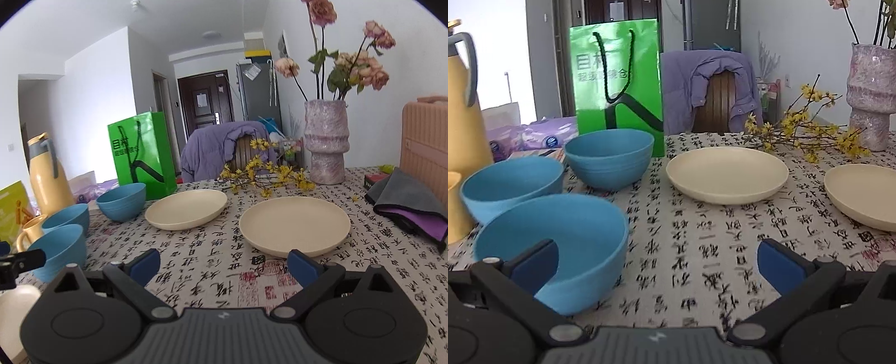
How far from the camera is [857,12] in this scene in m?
1.02

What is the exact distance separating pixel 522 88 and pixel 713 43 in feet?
6.27

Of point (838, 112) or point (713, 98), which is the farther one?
point (838, 112)

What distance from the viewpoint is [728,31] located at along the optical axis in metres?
2.86

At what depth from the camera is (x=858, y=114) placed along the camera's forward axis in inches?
24.29

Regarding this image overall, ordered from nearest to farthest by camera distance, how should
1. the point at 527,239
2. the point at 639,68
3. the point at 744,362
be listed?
1. the point at 744,362
2. the point at 527,239
3. the point at 639,68

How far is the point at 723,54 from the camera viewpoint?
1201mm

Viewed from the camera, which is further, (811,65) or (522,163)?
(811,65)

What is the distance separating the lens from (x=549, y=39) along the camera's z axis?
290.8 centimetres

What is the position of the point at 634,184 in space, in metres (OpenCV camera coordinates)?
(-0.063, 0.004, 0.518)

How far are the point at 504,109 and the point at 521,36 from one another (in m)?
2.27

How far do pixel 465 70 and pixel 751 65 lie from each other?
1.09 metres

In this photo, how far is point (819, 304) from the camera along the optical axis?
74mm

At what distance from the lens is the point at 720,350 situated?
5.6 cm

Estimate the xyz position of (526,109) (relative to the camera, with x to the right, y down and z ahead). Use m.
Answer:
(-1.347, -0.664, 2.629)

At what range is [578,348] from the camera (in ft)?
0.18

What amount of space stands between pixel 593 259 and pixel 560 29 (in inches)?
153.65

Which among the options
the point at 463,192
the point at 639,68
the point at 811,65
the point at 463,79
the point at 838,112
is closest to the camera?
the point at 463,192

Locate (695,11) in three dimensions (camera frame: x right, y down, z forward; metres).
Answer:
(0.245, -1.678, 2.782)

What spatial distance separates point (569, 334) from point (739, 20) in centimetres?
326.6

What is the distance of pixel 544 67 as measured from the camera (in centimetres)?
283.1

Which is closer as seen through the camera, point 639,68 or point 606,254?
point 606,254

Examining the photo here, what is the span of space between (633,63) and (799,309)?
55.6 cm
